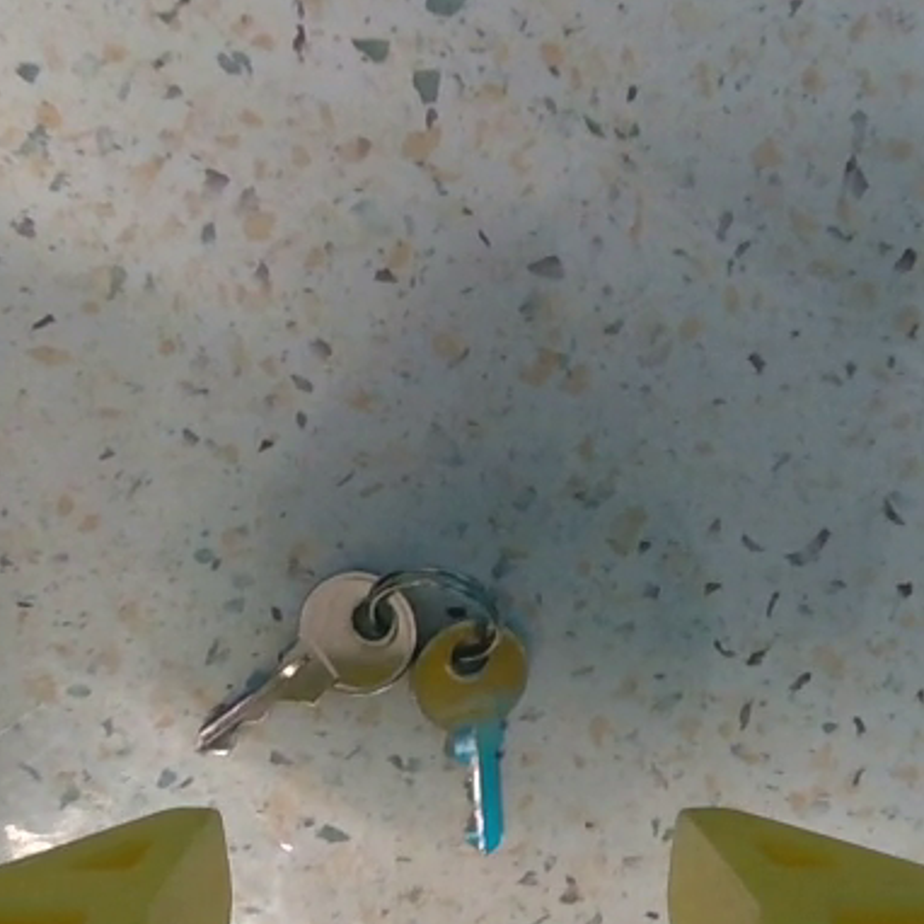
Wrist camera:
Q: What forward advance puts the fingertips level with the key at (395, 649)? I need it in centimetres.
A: 2.2
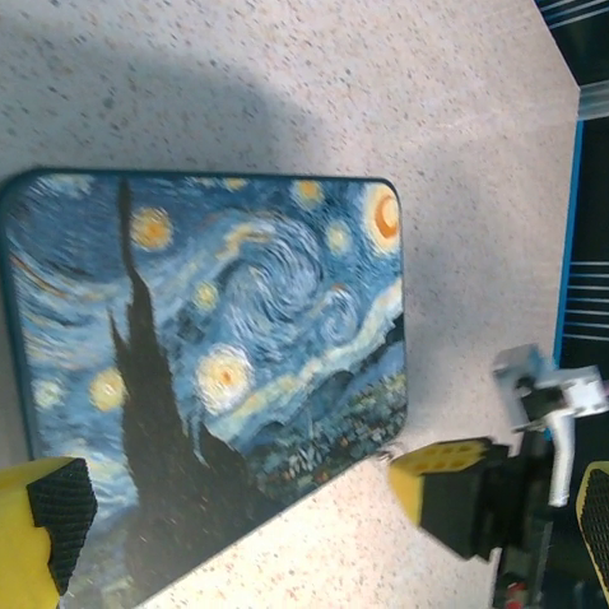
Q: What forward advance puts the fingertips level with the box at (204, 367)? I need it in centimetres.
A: 6.6
